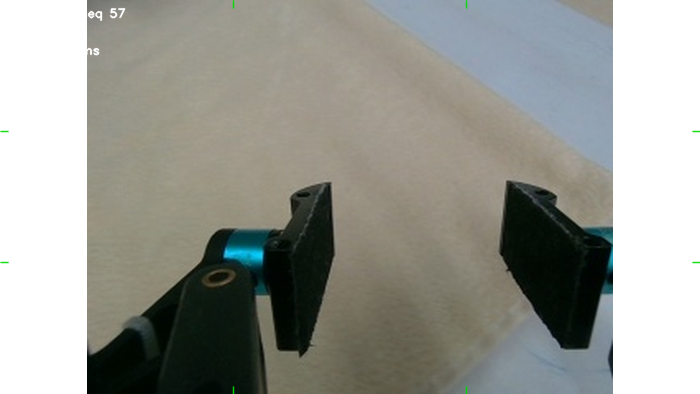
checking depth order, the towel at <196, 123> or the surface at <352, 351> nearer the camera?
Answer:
surface at <352, 351>
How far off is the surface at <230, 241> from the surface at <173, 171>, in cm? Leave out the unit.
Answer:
13.0
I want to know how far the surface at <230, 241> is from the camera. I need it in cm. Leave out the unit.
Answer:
8.0
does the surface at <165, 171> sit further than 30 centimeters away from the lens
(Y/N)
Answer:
N
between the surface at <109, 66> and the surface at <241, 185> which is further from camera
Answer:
surface at <109, 66>
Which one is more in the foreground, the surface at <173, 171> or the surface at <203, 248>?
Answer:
surface at <203, 248>
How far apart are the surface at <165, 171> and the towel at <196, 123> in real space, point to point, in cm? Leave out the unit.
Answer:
3.5
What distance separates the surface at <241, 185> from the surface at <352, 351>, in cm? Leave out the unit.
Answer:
9.7
